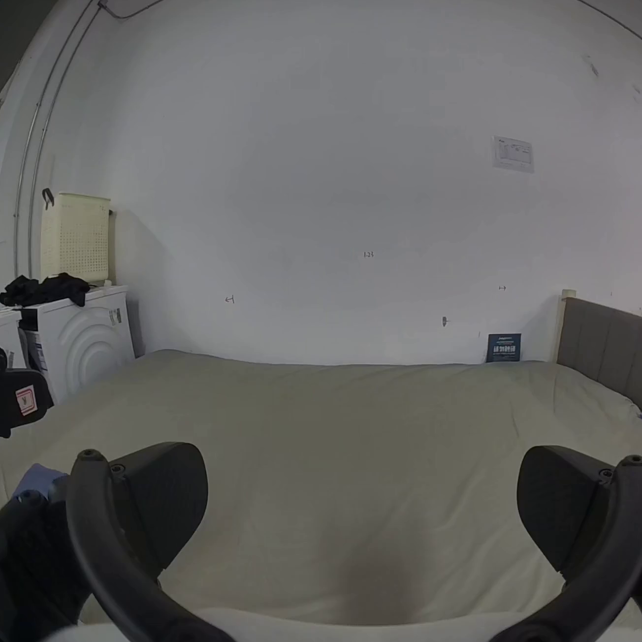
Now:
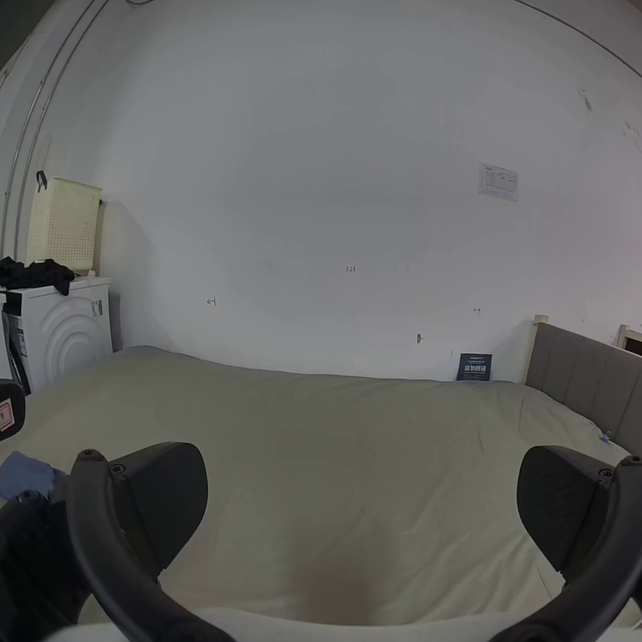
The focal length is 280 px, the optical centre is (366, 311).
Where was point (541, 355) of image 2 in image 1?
[571, 331]
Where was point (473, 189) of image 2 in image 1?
[487, 164]
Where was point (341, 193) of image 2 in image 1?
[352, 178]
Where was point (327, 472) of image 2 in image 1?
[354, 467]
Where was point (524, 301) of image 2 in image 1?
[550, 276]
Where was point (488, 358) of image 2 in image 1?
[517, 338]
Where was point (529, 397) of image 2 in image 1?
[563, 376]
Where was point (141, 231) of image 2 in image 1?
[154, 237]
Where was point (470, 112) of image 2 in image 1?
[475, 86]
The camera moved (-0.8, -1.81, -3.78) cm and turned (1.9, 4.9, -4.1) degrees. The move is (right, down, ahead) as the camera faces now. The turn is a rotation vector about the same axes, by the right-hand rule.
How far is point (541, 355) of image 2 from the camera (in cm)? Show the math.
In image 1: (571, 331)
Lens distortion: too large to triangulate
Depth by eye ≈ 113.7 cm
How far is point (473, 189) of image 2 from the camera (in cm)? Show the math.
In image 1: (487, 164)
Lens distortion: too large to triangulate
Depth by eye ≈ 118.4 cm
